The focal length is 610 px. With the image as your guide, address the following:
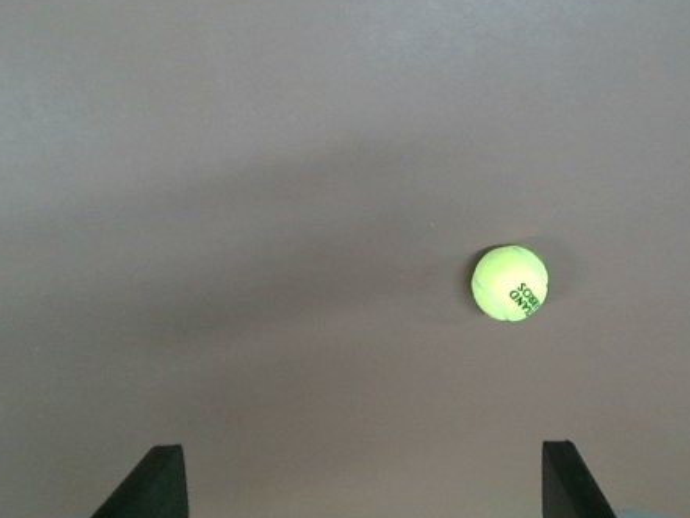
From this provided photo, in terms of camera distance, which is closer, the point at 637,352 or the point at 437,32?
the point at 437,32

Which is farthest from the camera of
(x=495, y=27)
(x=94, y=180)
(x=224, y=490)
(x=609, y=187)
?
(x=224, y=490)

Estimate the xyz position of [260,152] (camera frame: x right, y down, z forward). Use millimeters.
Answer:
(-76, -97, 558)

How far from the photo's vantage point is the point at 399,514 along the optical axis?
0.670 meters

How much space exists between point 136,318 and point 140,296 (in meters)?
0.024

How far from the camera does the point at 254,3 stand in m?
0.518

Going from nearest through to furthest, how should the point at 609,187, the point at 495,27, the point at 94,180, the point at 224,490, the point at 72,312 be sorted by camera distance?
the point at 495,27
the point at 609,187
the point at 94,180
the point at 72,312
the point at 224,490

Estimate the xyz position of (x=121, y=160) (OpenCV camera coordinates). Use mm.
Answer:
(-203, -91, 571)

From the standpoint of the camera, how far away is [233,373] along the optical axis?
63.0cm

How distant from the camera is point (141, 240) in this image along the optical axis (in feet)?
1.947

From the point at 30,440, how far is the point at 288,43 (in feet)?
1.610

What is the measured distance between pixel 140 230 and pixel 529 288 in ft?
1.196

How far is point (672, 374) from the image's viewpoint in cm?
59.4

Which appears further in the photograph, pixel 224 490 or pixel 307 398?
pixel 224 490

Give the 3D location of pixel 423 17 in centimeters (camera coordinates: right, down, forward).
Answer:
(6.7, -20.8, 50.9)

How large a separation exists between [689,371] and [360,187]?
15.15 inches

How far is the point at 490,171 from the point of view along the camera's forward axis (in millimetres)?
546

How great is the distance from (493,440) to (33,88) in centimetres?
55.7

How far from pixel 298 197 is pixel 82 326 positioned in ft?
0.834

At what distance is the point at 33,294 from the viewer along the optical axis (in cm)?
62.0

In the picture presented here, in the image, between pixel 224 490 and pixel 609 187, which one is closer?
pixel 609 187

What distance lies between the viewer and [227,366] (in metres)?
0.629

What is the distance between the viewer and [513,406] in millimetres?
619
